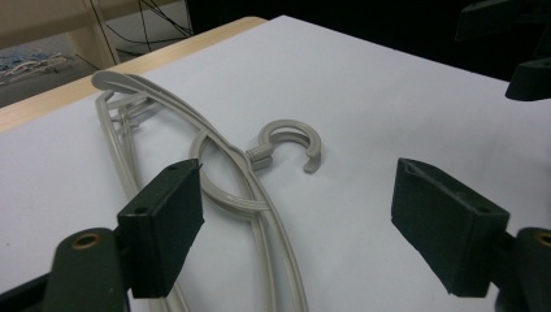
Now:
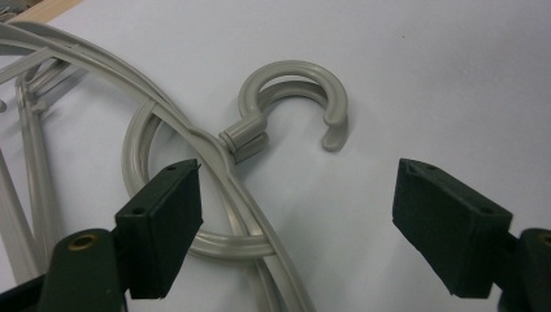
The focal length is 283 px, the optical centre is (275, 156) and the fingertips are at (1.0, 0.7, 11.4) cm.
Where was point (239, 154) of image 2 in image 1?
[255, 165]
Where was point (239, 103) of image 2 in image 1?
[259, 137]
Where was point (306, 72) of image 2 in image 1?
[299, 126]
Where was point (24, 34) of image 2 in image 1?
[133, 81]
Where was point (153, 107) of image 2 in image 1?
[208, 132]
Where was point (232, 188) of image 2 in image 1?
[251, 178]
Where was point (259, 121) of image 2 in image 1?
[269, 147]
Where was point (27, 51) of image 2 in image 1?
[132, 91]
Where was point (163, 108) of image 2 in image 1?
[214, 133]
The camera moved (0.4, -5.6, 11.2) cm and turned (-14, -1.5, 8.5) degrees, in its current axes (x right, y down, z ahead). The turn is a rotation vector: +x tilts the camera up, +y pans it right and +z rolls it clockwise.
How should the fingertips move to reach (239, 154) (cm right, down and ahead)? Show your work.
Same point in image 1: (255, 165)
Lens distortion: small
Without the rotation = (255, 165) rotated by (14, 1.5, -8.5) degrees = (258, 98)
Disparity in y = 98 - 154 = -56 px
Pixels from centre = 98 - 156 = -58 px
Depth = (focal length * move down - pixels from centre * move ahead) / disparity = (283 * (-5.6) - (-58) * 11.2) / (-56) = (-1584.8 - (-649.6)) / (-56) = -935.2 / (-56) = 16.7 cm
Right of the camera = (x - centre x) * depth / focal length = (239 - 275) * 16.7 / 283 = -2.1 cm
Down from the camera = (y - centre y) * depth / focal length = (154 - 156) * 16.7 / 283 = -0.1 cm
From the fingertips = (right, down, depth) - fingertips = (-2.1, -0.1, 16.7) - (1.0, 0.7, 11.4) = (-3.1, -0.8, 5.3) cm
Between the fingers? no
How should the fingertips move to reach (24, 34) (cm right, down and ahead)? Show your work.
Same point in image 1: (133, 81)
Lens distortion: small
Without the rotation = (133, 81) rotated by (14, 1.5, -8.5) degrees = (114, 26)
Disparity in x = 114 - 24 = 90 px
Pixels from centre = 114 - 275 = -161 px
Depth = (focal length * move right - pixels from centre * move ahead) / disparity = (283 * 0.4 - (-161) * 11.2) / 90 = (113.2 - (-1803.2)) / 90 = 1916.4 / 90 = 21.3 cm
Right of the camera ~ -19.1 cm
Down from the camera ~ -9.2 cm
From the fingertips = (right, down, depth) - fingertips = (-19.1, -9.2, 21.3) - (1.0, 0.7, 11.4) = (-20.1, -9.9, 9.9) cm
Between the fingers? no
